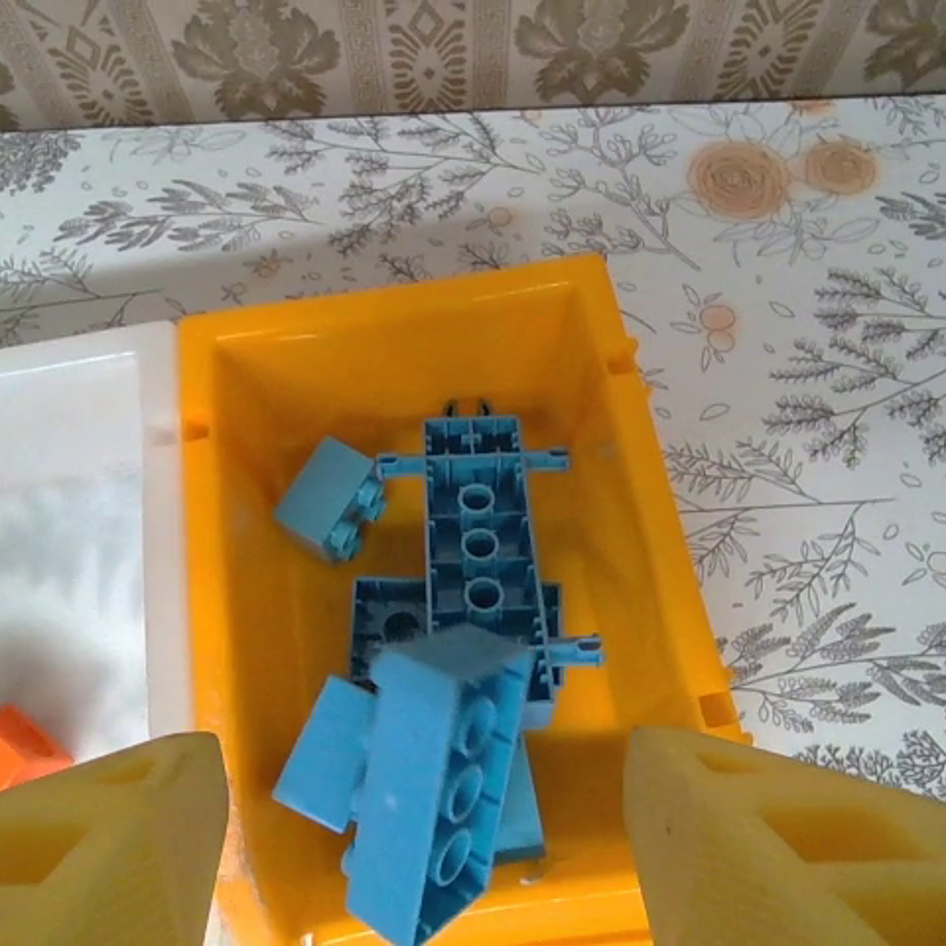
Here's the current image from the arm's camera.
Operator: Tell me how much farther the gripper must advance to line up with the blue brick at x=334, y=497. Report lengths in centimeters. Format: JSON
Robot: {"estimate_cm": 14.2}
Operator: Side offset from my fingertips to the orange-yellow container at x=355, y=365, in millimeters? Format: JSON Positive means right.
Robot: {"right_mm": -17}
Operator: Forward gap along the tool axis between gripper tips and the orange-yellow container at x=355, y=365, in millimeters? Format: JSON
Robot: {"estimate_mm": 146}
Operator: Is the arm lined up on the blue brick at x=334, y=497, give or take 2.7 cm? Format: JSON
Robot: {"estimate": false}
